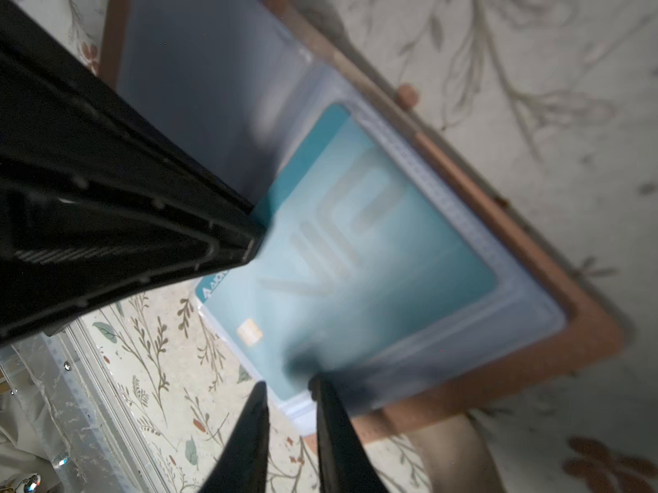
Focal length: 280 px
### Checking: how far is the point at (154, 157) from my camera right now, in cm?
6.1 cm.

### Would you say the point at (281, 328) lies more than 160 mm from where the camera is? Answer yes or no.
No.

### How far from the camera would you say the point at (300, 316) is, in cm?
8.8 cm.

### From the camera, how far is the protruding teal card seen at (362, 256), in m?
0.075 m.

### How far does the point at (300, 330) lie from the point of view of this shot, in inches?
3.6 in.

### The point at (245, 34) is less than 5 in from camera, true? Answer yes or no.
Yes.

